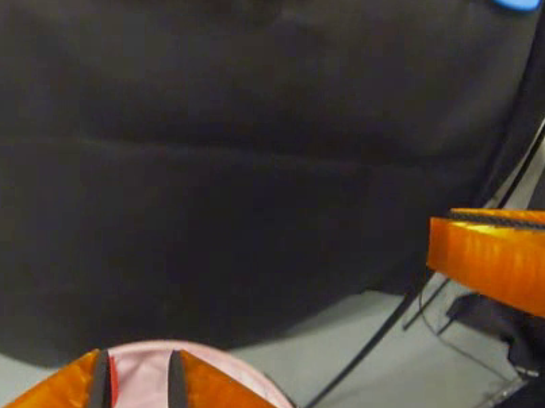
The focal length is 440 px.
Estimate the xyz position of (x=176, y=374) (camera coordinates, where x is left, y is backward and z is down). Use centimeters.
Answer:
(2.8, -13.2, 6.5)

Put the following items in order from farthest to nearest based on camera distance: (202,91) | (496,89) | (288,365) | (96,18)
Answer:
1. (288,365)
2. (496,89)
3. (202,91)
4. (96,18)

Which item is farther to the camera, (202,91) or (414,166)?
(414,166)

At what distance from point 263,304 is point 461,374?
79.8 centimetres

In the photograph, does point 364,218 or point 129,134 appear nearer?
point 129,134

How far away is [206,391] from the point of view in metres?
0.124

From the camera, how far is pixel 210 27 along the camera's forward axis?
1.632 ft

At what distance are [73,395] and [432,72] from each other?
714 mm

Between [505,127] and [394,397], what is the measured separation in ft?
2.751

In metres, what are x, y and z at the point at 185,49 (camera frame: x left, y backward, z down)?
(0.101, -0.508, -0.223)

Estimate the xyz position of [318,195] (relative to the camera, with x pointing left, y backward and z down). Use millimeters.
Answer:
(-82, -758, -17)

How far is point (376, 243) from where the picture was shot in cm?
90.9

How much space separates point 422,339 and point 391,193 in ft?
2.225

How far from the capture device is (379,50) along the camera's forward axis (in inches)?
23.61

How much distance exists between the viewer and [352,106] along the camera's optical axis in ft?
2.140

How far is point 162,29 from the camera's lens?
480 millimetres

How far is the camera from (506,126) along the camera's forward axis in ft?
2.455

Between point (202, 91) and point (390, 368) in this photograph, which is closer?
point (202, 91)

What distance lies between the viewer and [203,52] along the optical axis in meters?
0.518

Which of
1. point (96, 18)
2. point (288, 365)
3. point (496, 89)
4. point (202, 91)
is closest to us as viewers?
point (96, 18)

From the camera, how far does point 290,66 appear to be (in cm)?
57.3

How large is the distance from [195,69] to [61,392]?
500 millimetres

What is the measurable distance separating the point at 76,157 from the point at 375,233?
23.88 inches
